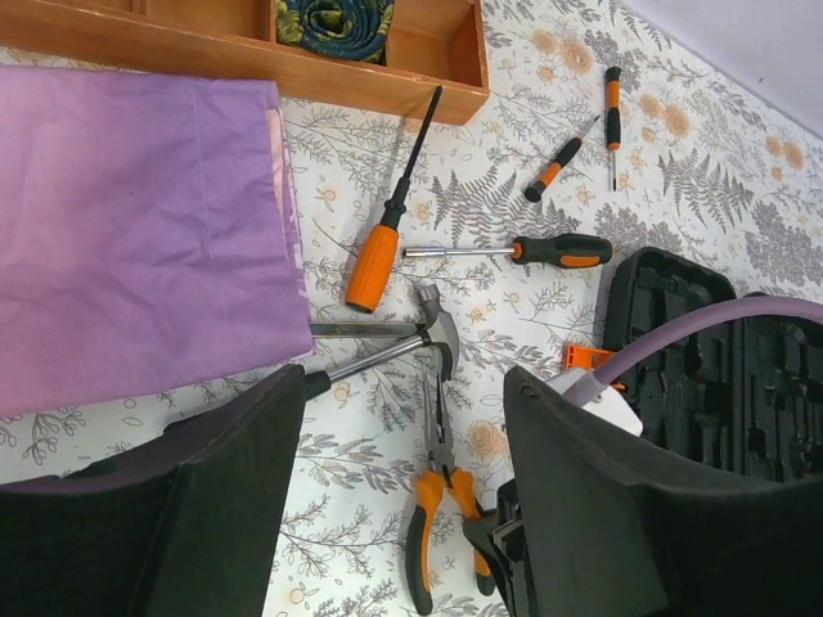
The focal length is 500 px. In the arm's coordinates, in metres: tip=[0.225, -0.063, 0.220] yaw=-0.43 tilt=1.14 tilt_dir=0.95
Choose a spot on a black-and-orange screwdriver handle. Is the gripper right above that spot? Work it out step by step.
Black-and-orange screwdriver handle: at (570, 250)
Spot straight below the gripper: (289, 407)
Gap right in the picture ≈ 0.225 m
Gap up in the picture ≈ 0.137 m
Picture right, in the arm's axes = (cos(yaw), sin(yaw)) = (cos(-0.43), sin(-0.43)) = (0.909, -0.417)
Picture up, in the arm's axes = (-sin(yaw), cos(yaw)) = (0.417, 0.909)
Move = gap right × picture right + gap up × picture up = 0.225 × (0.909, -0.417) + 0.137 × (0.417, 0.909) = (0.262, 0.031) m
Target = tip + move = (0.225, -0.063) + (0.262, 0.031) = (0.487, -0.032) m
Distance to move = √(0.262² + 0.031²) = 0.264 m
Lined up (within 0.02 m)? 0.264 ≥ 0.02, so no
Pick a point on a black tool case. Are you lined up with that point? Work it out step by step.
Black tool case: at (729, 397)
Spot straight below the gripper: (289, 407)
Gap right in the picture ≈ 0.406 m
Gap up in the picture ≈ 0.015 m
Picture right, in the arm's axes = (cos(yaw), sin(yaw)) = (cos(-0.43), sin(-0.43)) = (0.909, -0.417)
Picture up, in the arm's axes = (-sin(yaw), cos(yaw)) = (0.417, 0.909)
Move = gap right × picture right + gap up × picture up = 0.406 × (0.909, -0.417) + 0.015 × (0.417, 0.909) = (0.375, -0.156) m
Target = tip + move = (0.225, -0.063) + (0.375, -0.156) = (0.600, -0.219) m
Distance to move = √(0.375² + (-0.156)²) = 0.406 m
Lined up (within 0.02 m)? 0.406 ≥ 0.02, so no
